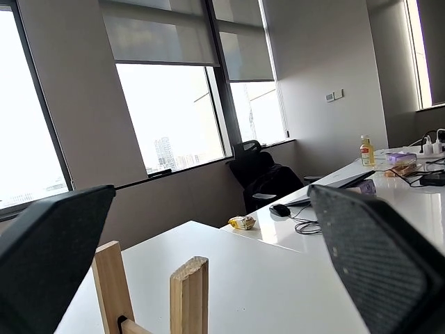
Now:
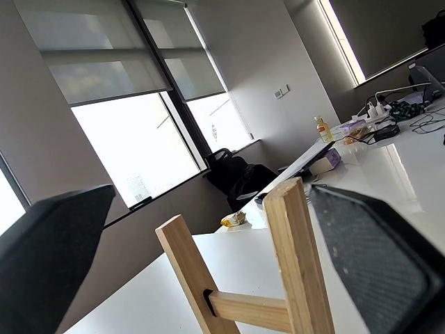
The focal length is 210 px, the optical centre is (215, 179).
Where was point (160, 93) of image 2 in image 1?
[206, 67]
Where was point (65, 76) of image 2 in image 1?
[117, 29]
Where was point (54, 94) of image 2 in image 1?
[104, 46]
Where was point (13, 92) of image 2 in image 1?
[66, 35]
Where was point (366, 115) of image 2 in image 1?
[420, 149]
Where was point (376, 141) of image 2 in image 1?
[421, 185]
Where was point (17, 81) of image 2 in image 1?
[71, 25]
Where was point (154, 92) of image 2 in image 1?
[200, 65]
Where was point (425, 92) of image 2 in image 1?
out of view
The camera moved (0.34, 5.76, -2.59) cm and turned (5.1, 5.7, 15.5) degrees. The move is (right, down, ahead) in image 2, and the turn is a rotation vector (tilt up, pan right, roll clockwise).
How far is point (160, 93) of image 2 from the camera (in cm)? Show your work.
In image 1: (206, 67)
Lens distortion: small
Corrected for the turn = (206, 67) rotated by (-5.1, -5.7, -15.5) degrees = (159, 97)
Disparity in y = 97 − 93 = 4 px, too small to triangulate
Estimated depth ≈ 214.1 cm
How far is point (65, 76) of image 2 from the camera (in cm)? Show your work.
In image 1: (117, 29)
Lens distortion: small
Corrected for the turn = (117, 29) rotated by (-5.1, -5.7, -15.5) degrees = (61, 81)
Disparity in y = 81 − 76 = 5 px, too small to triangulate
Estimated depth ≈ 160.3 cm
